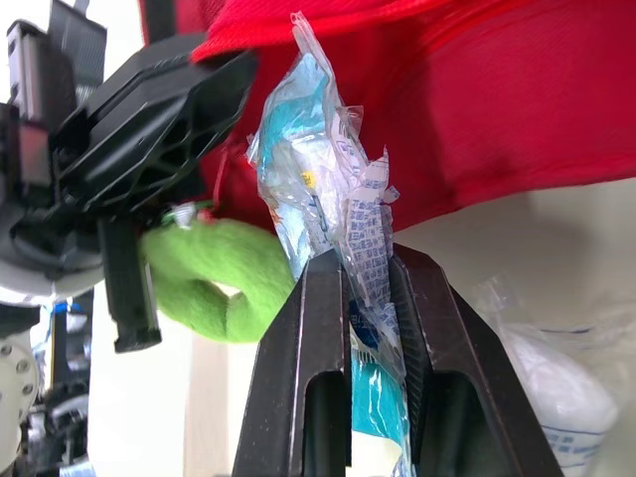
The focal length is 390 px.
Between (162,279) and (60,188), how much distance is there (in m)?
0.046

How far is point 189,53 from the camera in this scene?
0.094 meters

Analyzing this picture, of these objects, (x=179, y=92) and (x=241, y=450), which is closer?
(x=241, y=450)

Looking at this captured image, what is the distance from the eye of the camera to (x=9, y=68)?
4.78 inches

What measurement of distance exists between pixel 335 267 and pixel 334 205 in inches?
0.51

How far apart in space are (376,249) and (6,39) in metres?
0.141

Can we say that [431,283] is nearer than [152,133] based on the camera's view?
Yes

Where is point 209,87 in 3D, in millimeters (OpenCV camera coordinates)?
(-27, -36, 93)

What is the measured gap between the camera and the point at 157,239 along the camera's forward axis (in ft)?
0.435

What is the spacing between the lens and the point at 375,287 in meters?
0.079

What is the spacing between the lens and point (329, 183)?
0.267 ft

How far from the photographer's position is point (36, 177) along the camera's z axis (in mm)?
106

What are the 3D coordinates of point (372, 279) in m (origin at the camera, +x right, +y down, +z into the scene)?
(0.011, 0.008, 0.078)

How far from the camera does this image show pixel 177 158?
111 mm

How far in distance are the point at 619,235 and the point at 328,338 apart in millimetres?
85

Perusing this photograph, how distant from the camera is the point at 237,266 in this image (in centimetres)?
12.5
